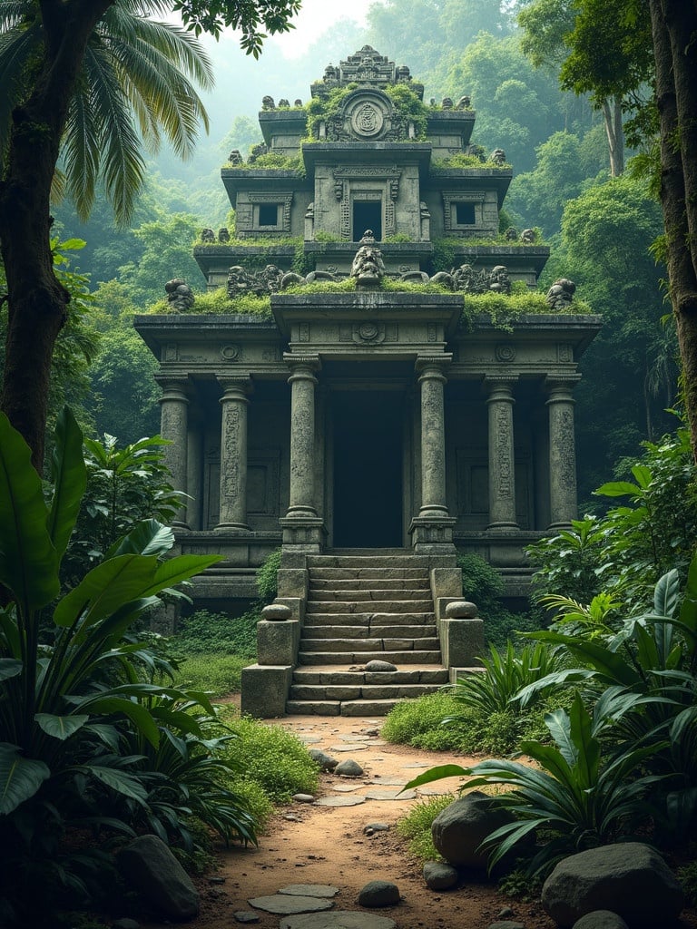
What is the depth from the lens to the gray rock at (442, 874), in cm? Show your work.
Edges: (422, 876), (458, 876)
True span across the view ~ 18.3 cm
Apparent span = 458 - 422 = 36 px
Focal length ~ 810 px
Depth = focal length * true span / apparent span = 810 * 18.3 / 36 = 411.8 cm
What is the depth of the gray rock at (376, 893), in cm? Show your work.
Edges: (357, 898), (401, 898)
True span across the view ~ 20.8 cm
Apparent span = 401 - 357 = 44 px
Depth = focal length * true span / apparent span = 810 * 20.8 / 44 = 382.9 cm
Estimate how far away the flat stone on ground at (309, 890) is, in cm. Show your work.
Edges: (279, 890), (338, 892)
True span across the view ~ 29.8 cm
Apparent span = sqrt((338 - 279)**2 + (892 - 890)**2) = 59 px
Depth = focal length * true span / apparent span = 810 * 29.8 / 59 = 409.1 cm
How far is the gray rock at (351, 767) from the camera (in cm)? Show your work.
Edges: (335, 767), (363, 774)
True span across the view ~ 24.8 cm
Apparent span = sqrt((363 - 335)**2 + (774 - 767)**2) = 29 px
Depth = focal length * true span / apparent span = 810 * 24.8 / 29 = 692.7 cm
